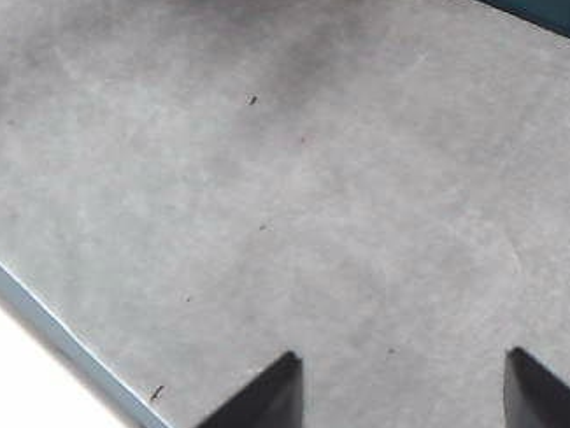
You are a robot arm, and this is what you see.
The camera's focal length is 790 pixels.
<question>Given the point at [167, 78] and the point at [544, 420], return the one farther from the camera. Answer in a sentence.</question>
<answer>Between the point at [544, 420] and the point at [167, 78], the one that lies farther from the camera is the point at [167, 78].</answer>
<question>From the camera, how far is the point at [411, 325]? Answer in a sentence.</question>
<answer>Measured from the camera, the point at [411, 325] is 34.2cm away.</answer>
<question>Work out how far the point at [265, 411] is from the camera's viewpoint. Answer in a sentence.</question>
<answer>The point at [265, 411] appears at a camera distance of 10.2cm.</answer>
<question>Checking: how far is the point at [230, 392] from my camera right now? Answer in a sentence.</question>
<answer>From the look of it, the point at [230, 392] is 37.2cm from the camera.</answer>
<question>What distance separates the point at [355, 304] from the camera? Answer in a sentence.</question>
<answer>The camera is separated from the point at [355, 304] by 35.9cm.</answer>
